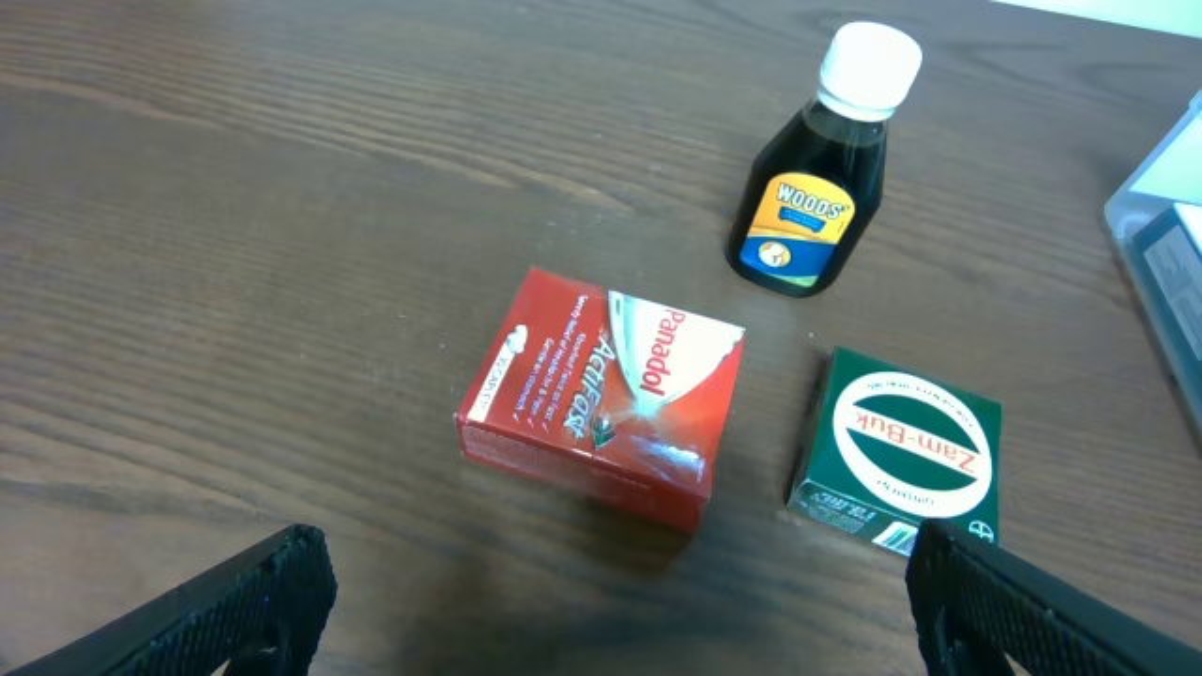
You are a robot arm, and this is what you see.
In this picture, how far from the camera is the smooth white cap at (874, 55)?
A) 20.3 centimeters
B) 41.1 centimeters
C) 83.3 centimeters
A)
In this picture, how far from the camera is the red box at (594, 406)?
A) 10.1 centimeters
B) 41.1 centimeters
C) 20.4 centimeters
C)
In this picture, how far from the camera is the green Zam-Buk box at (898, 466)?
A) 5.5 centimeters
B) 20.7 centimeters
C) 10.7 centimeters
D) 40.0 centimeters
B)
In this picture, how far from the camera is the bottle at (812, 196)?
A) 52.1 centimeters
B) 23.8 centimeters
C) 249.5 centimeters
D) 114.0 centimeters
B)
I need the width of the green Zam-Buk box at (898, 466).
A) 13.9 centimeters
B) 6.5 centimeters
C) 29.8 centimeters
B)
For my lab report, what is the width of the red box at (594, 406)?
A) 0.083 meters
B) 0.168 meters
A)
